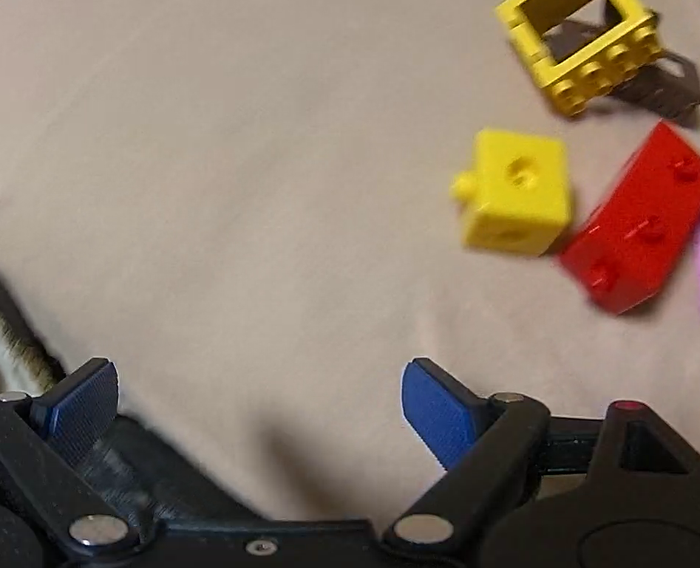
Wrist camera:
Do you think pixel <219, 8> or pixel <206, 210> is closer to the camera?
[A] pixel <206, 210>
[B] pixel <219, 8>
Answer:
[A]
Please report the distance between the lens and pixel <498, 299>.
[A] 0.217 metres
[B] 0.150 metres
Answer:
[A]
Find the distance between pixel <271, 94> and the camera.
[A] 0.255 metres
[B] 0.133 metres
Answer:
[A]
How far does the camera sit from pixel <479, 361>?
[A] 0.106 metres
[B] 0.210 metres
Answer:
[B]
